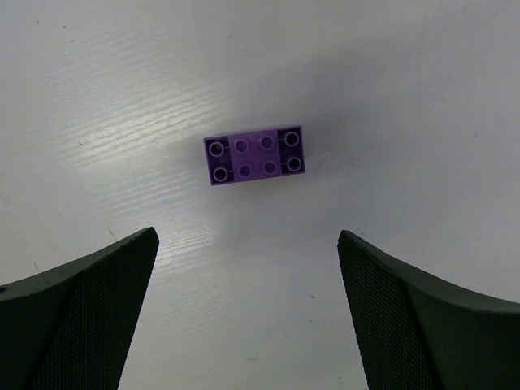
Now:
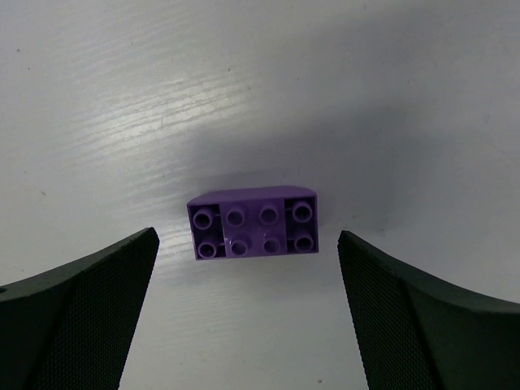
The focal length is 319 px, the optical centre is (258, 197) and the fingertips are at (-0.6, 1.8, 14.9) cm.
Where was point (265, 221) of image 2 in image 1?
[264, 147]
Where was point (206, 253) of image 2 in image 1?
[220, 177]
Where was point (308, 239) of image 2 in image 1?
[297, 160]
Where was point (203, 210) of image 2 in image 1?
[216, 142]
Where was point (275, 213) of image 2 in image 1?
[271, 140]
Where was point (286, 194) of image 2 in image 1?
[278, 127]
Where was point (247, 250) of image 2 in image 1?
[251, 172]
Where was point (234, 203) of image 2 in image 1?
[239, 135]
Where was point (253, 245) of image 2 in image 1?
[256, 167]
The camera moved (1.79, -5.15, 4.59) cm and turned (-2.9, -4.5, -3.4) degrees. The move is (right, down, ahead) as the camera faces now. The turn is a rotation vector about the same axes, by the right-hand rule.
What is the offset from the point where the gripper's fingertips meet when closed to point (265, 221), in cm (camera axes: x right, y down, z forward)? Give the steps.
Same point in image 1: (264, 147)
Lens distortion: small
Without the rotation = (264, 147) rotated by (2.9, 4.5, 3.4) degrees = (293, 131)
Disparity in y = 131 − 221 = -90 px
Pixels from centre = 131 − 197 = -66 px
Depth = (focal length × move down − pixels from centre × move ahead) / disparity = (319 × (-5.15) − (-66) × 4.59) / (-90) = (-1642.85 − (-302.94)) / (-90) = -1339.91 / (-90) = 14.9 cm
Right of the camera = (x − centre x) × depth / focal length = (265 − 258) × 14.9 / 319 = 0.3 cm
Down from the camera = (y − centre y) × depth / focal length = (221 − 197) × 14.9 / 319 = 1.1 cm
From the fingertips = (right, down, depth) − fingertips = (0.3, 1.1, 14.9) − (-0.6, 1.8, 14.9) = (0.9, -0.7, 0.0) cm
Between the fingers? yes
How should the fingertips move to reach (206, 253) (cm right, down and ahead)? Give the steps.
Same point in image 1: (220, 177)
Lens distortion: small
Without the rotation = (220, 177) rotated by (2.9, 4.5, 3.4) degrees = (247, 159)
Disparity in y = 159 − 253 = -94 px
Pixels from centre = 159 − 197 = -38 px
Depth = (focal length × move down − pixels from centre × move ahead) / disparity = (319 × (-5.15) − (-38) × 4.59) / (-94) = (-1642.85 − (-174.42)) / (-94) = -1468.43 / (-94) = 15.6 cm
Right of the camera = (x − centre x) × depth / focal length = (206 − 258) × 15.6 / 319 = -2.5 cm
Down from the camera = (y − centre y) × depth / focal length = (253 − 197) × 15.6 / 319 = 2.7 cm
From the fingertips = (right, down, depth) − fingertips = (-2.5, 2.7, 15.6) − (-0.6, 1.8, 14.9) = (-1.9, 0.9, 0.7) cm
Between the fingers? maybe
